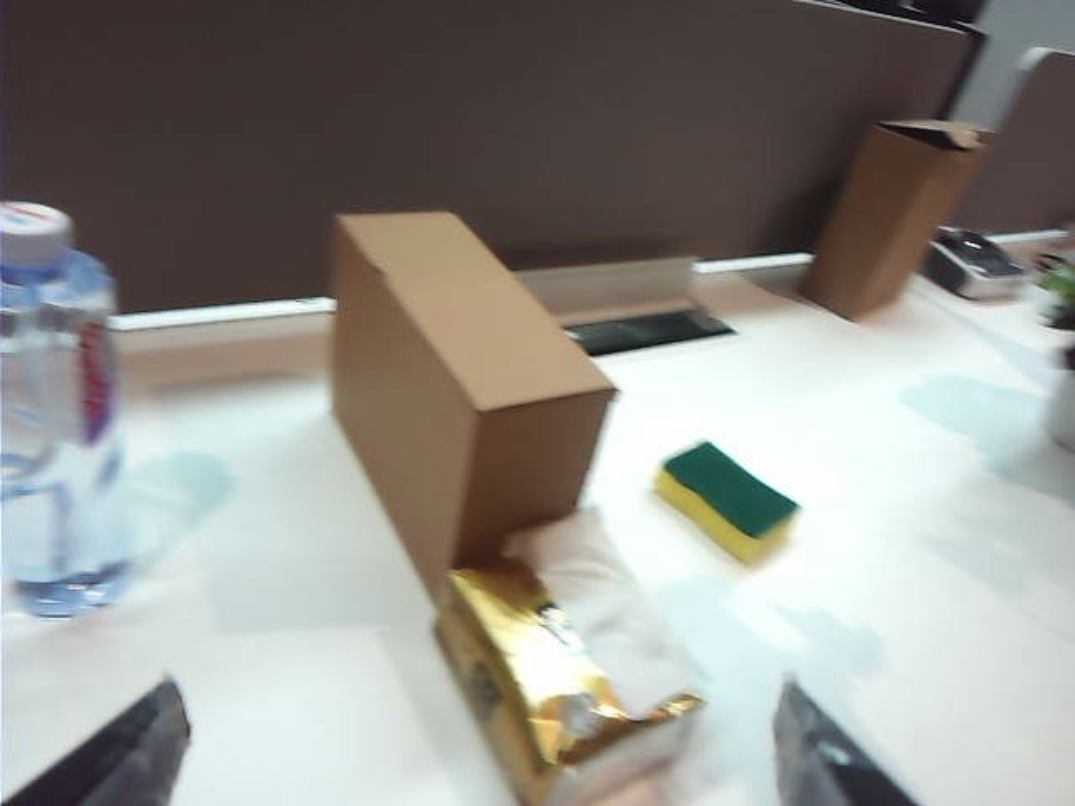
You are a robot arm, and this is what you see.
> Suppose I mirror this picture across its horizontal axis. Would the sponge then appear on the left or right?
Right
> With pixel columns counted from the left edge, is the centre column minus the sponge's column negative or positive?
Negative
